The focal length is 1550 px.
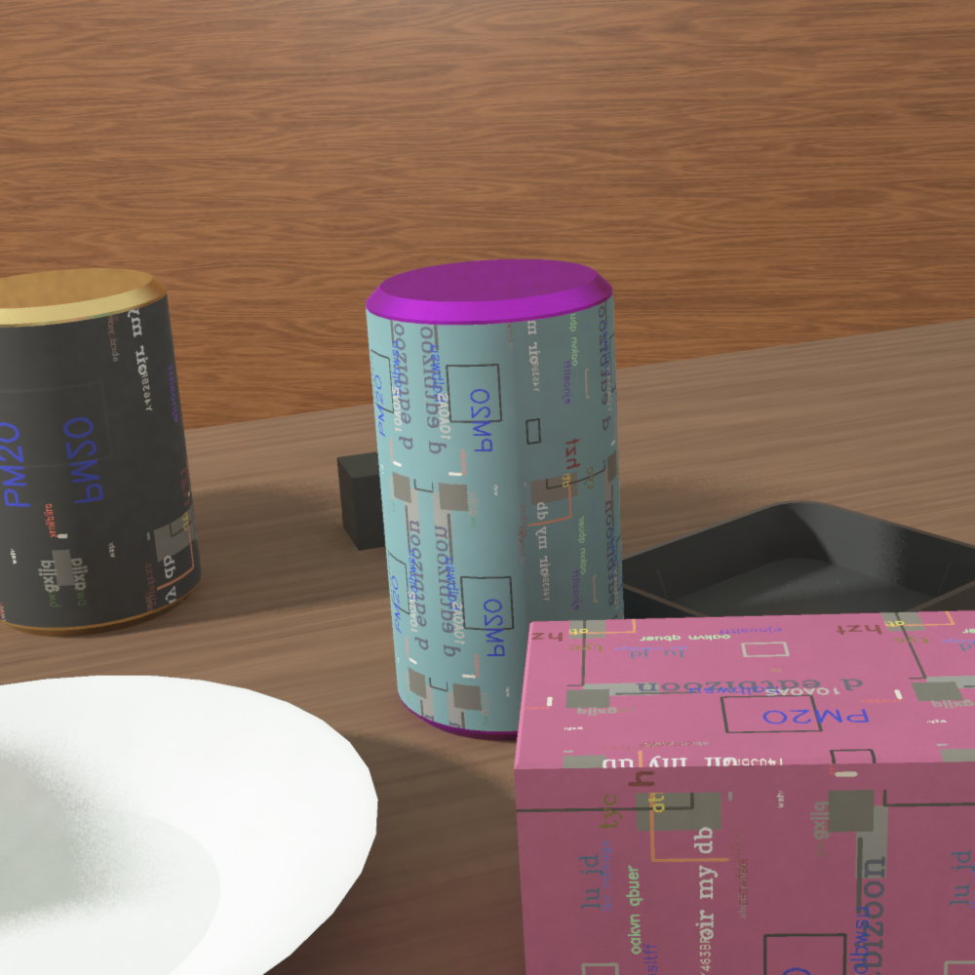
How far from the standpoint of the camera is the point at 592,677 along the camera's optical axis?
0.31m

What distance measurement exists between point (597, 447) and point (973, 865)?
16.1 centimetres

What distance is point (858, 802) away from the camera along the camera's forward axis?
277 mm

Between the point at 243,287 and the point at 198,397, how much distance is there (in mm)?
272

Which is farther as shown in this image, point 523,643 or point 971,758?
point 523,643

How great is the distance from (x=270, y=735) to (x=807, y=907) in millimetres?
158

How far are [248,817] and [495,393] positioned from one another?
12.0 cm

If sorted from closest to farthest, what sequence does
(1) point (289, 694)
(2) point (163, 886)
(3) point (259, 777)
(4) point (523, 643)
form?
(2) point (163, 886) < (3) point (259, 777) < (4) point (523, 643) < (1) point (289, 694)

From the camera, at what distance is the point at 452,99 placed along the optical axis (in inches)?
117.25

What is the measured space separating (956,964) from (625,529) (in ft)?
0.99

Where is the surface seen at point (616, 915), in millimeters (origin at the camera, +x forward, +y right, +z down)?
(288, 24, 79)

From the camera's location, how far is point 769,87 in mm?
2829

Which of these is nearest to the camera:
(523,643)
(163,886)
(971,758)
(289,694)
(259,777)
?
(971,758)

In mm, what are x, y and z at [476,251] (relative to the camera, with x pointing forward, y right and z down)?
(3063, -22, -468)

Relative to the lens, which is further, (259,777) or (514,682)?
(514,682)

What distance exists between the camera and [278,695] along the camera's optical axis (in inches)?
18.06

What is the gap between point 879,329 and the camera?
9.581ft

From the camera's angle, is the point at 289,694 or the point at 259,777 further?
the point at 289,694

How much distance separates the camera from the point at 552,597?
40.8 centimetres

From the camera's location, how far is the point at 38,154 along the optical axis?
3.23 metres

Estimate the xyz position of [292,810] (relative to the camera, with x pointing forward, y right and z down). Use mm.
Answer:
(367, -46, 77)

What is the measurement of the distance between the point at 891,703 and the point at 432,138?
281.9cm

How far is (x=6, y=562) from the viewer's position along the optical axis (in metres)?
0.50
